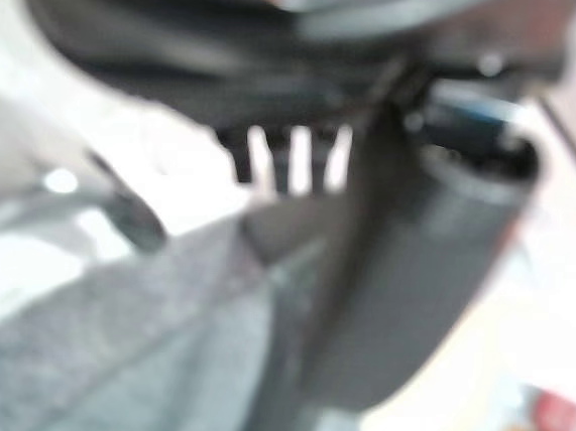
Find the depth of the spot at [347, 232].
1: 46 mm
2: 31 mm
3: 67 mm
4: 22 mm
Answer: 3
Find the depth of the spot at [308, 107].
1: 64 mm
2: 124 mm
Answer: 1
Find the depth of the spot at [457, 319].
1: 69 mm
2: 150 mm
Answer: 1
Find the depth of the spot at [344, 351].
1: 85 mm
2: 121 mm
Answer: 1
